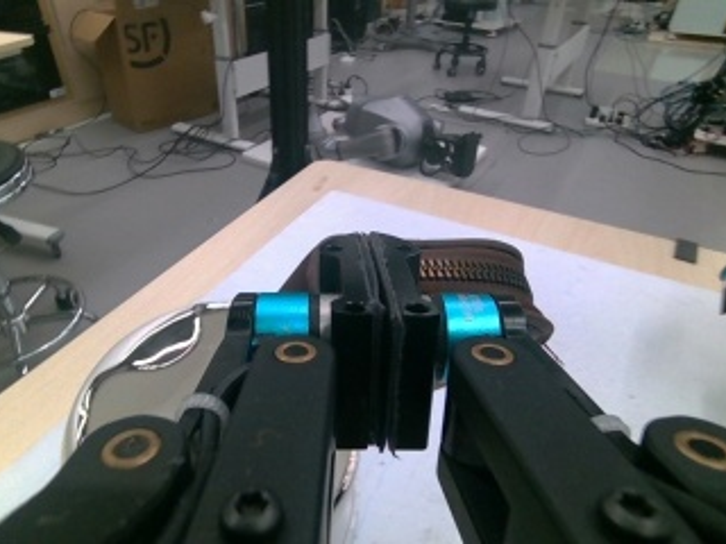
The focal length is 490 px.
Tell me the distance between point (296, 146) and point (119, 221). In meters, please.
0.72 m
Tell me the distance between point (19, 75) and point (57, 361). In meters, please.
2.36 m
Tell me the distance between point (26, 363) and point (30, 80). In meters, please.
1.69 m
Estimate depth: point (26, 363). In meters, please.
1.08 m
